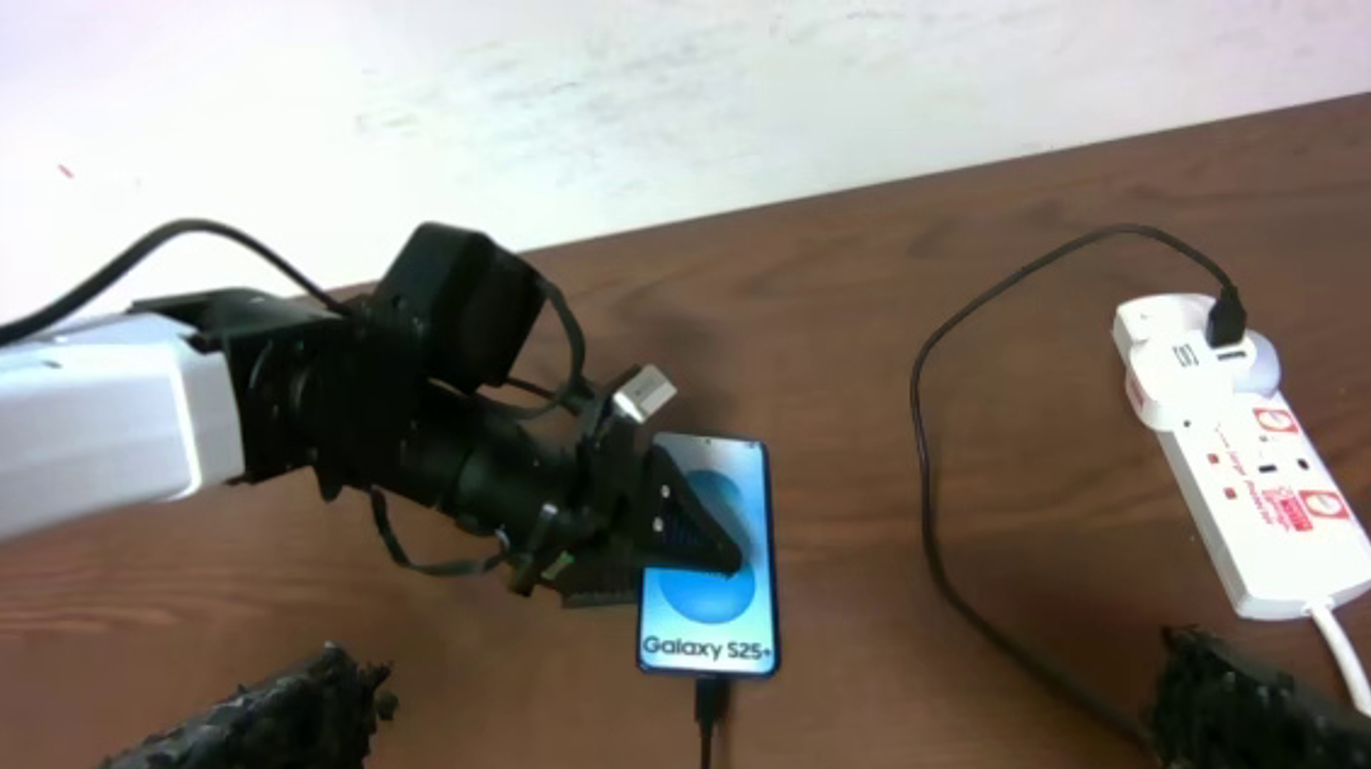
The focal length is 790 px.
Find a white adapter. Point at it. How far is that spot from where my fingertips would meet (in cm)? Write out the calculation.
Where the fingertips would meet: at (740, 723), depth ≈ 9.5 cm
White adapter: at (1296, 561), depth ≈ 36.5 cm
Forward = object depth - fingertip depth = 36.5 - 9.5 = 27.0 cm
Right of the fingertips ≈ 25.9 cm
Down from the fingertips ≈ 2.5 cm
Distance = √(forward² + right² + down²) = √(27.0² + 25.9² + 2.5²) = 37.5 cm
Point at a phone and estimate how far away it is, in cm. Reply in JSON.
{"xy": [709, 610], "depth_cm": 42.7}
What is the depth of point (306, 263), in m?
0.720
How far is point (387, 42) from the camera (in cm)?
56.9
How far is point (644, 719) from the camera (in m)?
0.421
